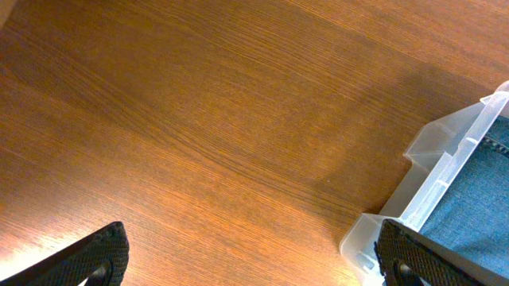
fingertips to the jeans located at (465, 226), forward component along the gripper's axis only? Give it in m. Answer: 0.141 metres
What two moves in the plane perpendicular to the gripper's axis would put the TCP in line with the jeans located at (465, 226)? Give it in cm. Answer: 23.0 centimetres to the right and 13.1 centimetres down
